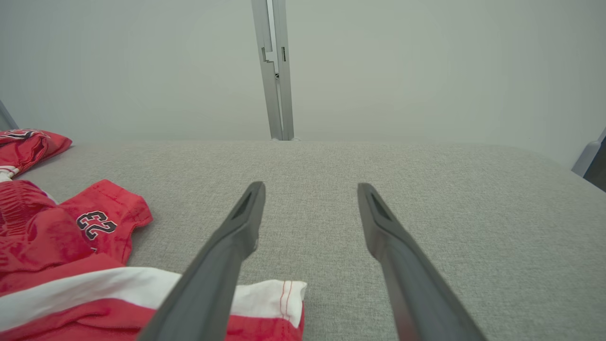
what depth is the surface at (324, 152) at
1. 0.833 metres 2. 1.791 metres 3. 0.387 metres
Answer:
3.
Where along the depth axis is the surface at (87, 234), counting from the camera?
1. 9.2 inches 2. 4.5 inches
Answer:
1.
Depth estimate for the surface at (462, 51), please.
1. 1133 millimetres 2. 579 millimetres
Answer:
2.
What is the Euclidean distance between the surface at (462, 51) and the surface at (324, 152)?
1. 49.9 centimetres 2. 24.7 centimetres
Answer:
1.
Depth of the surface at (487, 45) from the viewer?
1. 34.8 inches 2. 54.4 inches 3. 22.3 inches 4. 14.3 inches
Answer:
3.
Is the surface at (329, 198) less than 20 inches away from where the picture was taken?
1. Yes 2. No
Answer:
1.
